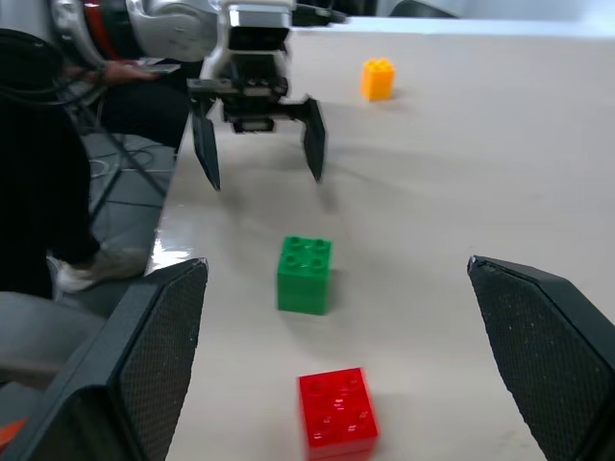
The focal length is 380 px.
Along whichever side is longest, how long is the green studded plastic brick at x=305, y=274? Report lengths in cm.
4.6

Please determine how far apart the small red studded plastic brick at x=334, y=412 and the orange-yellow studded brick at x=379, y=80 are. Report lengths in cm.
39.5

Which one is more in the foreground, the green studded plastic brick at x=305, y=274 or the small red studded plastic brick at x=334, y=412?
small red studded plastic brick

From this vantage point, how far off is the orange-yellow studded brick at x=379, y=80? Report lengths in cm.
45.1

